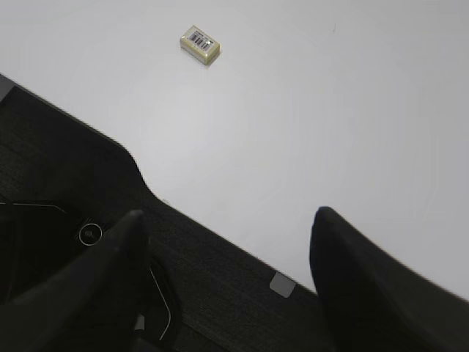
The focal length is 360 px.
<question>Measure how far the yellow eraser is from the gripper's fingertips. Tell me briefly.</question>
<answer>Around 24.6 centimetres to the yellow eraser.</answer>
